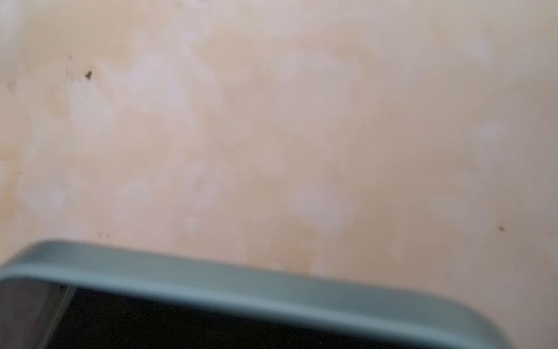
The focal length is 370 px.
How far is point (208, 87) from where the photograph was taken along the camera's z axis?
0.112m

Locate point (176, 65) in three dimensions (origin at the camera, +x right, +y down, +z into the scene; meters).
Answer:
(-0.033, -0.033, 0.114)

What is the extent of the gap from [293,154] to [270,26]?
0.119ft

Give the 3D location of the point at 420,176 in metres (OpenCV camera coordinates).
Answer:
(0.035, 0.001, 0.104)

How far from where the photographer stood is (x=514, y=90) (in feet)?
0.336

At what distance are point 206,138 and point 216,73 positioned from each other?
1.9 centimetres

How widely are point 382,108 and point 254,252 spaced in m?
0.052

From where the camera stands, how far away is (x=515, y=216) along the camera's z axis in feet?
0.330

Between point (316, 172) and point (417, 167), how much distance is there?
0.084 ft

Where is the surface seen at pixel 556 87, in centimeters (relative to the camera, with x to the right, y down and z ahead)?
(6.5, -1.9, 10.1)

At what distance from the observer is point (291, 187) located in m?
0.107

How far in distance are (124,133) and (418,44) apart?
0.295 ft

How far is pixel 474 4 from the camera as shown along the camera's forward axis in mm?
105

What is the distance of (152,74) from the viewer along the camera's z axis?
11.5cm

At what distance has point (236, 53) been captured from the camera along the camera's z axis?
0.366ft

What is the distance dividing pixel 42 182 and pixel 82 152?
1.9 centimetres

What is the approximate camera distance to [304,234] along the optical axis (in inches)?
4.17

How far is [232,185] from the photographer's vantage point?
0.109 metres
